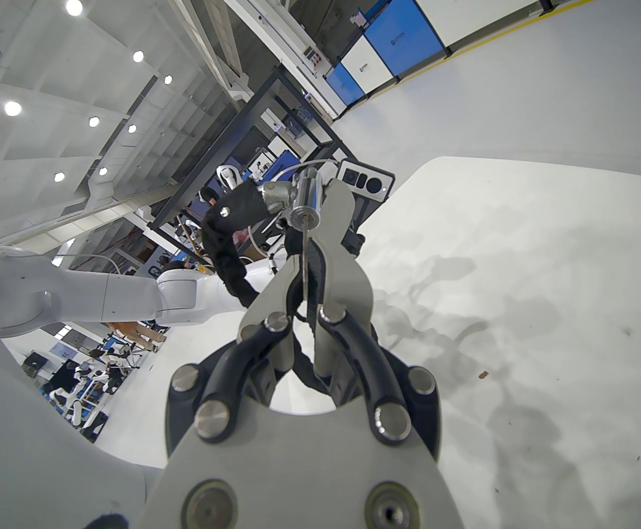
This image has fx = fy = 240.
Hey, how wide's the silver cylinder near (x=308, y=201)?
1.6 cm
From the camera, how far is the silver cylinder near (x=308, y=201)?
14.0 cm
